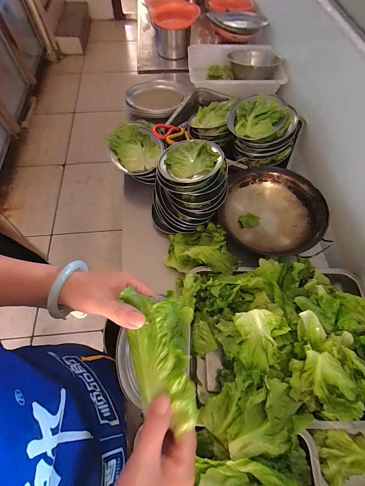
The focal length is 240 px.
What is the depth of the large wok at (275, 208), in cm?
60.5
